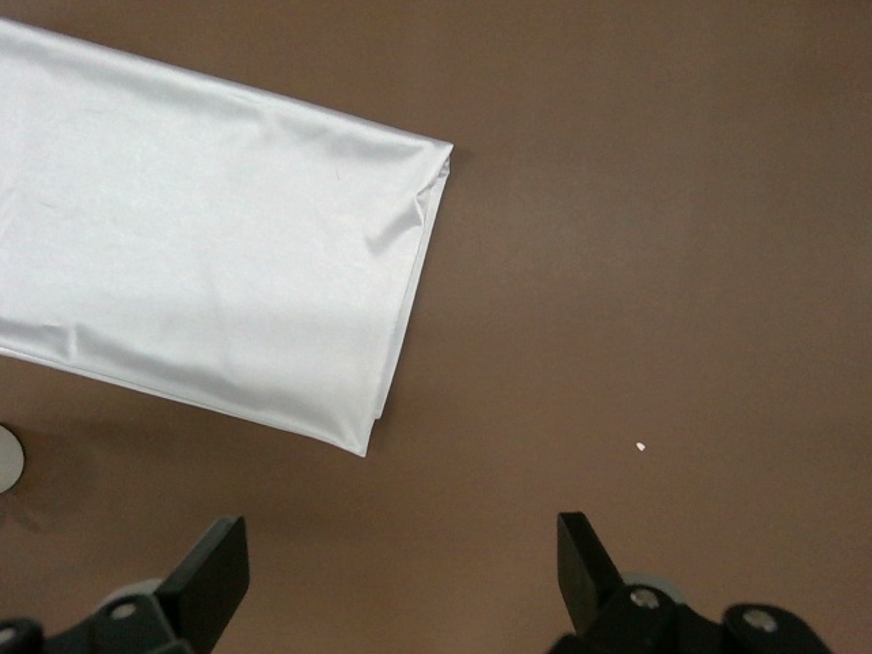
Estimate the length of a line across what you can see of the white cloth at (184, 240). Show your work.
Real size ≈ 34.4 cm
Edges: (142, 390), (229, 83)
Size in pixels = √((229 - 142)² + (390 - 83)²) = 319 px
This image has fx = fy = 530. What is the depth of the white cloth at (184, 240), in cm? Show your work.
Depth = focal length × real size / size in pixels = 530 × 34.4 / 319 = 57.2 cm
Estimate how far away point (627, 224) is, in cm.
56.6
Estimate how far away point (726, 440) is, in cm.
58.9
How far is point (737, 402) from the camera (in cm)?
58.4
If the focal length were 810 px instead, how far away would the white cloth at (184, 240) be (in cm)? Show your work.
Depth = focal length × real size / size in pixels = 810 × 34.4 / 319 = 87.3 cm
